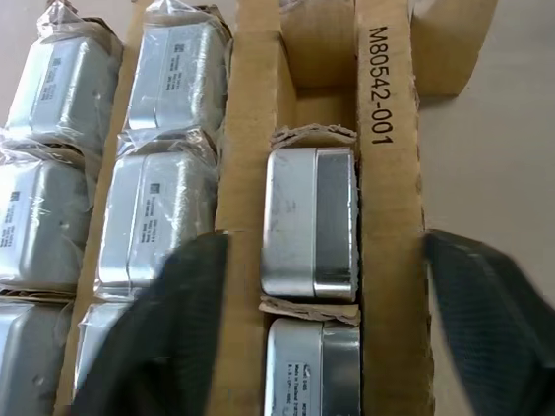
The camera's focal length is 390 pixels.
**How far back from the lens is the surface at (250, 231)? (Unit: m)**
0.114 m

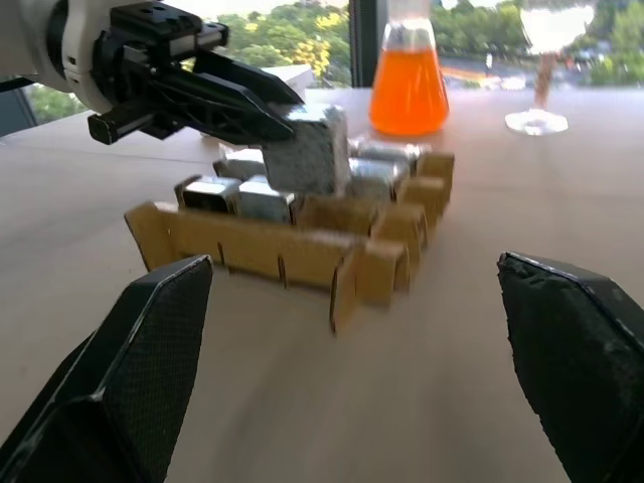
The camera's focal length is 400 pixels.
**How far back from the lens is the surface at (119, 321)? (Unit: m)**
0.065 m

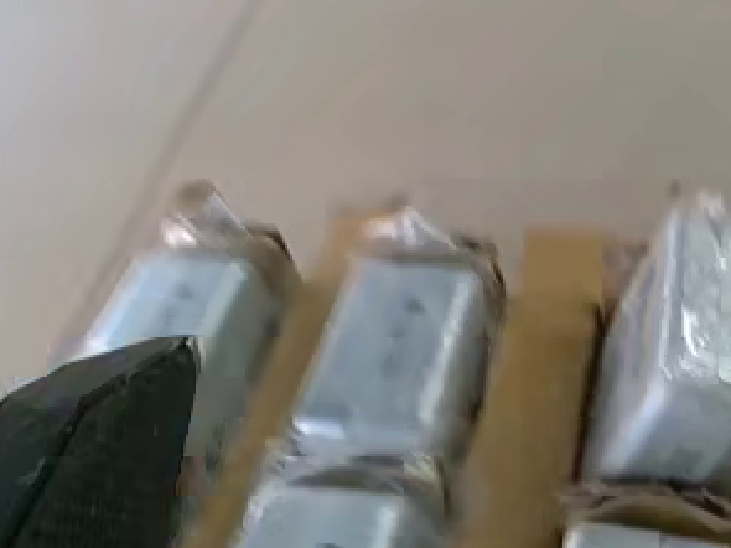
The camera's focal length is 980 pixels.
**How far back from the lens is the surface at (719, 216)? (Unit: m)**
0.153 m

